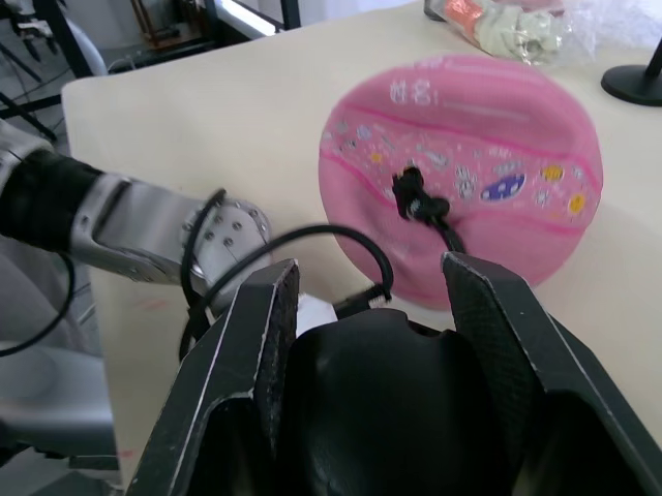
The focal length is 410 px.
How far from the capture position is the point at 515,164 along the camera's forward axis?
0.23m

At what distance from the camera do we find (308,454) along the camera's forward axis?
0.208ft

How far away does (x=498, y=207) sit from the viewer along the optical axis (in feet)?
0.78

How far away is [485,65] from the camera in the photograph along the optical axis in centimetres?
23.8

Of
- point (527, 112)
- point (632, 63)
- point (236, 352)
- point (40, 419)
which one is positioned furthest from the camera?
point (632, 63)

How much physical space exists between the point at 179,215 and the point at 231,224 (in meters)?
0.04

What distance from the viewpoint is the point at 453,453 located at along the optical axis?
63mm

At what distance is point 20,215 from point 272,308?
23.8cm

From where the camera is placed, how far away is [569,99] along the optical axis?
230 millimetres

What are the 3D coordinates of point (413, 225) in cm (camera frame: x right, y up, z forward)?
(5.0, 1.3, 25.4)

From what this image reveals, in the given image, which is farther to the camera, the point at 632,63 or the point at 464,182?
the point at 632,63

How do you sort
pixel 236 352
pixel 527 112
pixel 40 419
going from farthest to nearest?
pixel 40 419, pixel 527 112, pixel 236 352

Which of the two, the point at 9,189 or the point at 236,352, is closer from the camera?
the point at 236,352

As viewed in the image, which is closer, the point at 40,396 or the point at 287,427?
the point at 287,427

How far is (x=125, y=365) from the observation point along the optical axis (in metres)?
0.28

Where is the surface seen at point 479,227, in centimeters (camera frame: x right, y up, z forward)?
(8.7, 1.1, 24.0)

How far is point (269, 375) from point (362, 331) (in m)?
0.02

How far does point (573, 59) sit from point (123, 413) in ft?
2.17

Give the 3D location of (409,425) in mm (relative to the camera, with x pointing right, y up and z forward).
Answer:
(12, -29, 65)

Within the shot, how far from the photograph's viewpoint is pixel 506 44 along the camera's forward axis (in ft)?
1.92

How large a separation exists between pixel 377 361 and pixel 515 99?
8.07 inches

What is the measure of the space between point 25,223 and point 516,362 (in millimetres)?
273

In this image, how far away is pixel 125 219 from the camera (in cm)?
25.1
